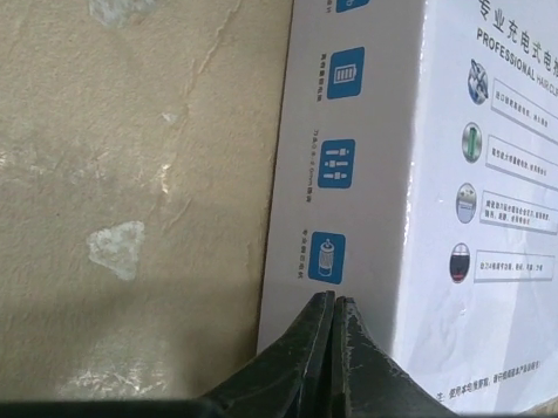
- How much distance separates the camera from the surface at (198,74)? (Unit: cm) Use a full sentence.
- In this image, the depth of the surface at (198,74) is roughly 16.6 centimeters.
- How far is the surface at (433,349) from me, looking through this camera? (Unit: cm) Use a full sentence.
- The surface at (433,349) has a depth from the camera of 15.1 centimeters.
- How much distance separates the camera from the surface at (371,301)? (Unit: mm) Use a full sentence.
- Relative to the camera, the surface at (371,301) sits at a depth of 144 millimeters.
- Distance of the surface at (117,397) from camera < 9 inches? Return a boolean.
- true
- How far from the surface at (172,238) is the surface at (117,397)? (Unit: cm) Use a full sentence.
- distance from the surface at (117,397) to the surface at (172,238) is roughly 4.9 centimeters
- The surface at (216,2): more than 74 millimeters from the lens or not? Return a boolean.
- true
